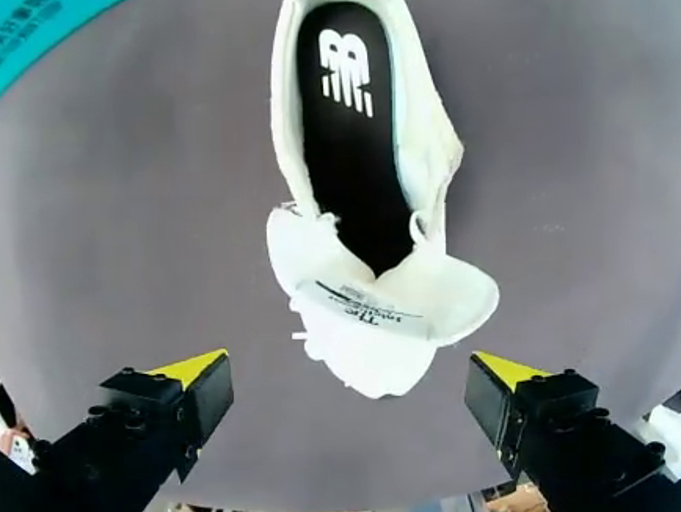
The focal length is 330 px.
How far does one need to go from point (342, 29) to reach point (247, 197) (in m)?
0.140

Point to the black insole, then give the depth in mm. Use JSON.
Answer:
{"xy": [353, 132], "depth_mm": 188}

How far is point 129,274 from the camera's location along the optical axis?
266 mm

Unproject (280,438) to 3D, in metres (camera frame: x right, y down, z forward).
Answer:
(-0.065, 0.194, 0.309)

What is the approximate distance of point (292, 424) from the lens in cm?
30.2

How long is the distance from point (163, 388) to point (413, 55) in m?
0.167

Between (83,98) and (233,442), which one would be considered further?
(233,442)

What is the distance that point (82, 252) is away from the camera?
0.263 meters

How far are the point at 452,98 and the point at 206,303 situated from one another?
0.858 feet

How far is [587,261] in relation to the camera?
0.247m

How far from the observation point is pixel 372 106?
0.602 feet

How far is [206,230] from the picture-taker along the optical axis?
0.252m

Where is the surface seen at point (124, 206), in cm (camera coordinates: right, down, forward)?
(-19.4, -4.1, 24.9)

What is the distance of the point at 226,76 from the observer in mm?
219

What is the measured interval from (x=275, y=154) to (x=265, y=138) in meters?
0.014

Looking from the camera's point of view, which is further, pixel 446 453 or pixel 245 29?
pixel 446 453

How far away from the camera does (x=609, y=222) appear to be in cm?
23.7
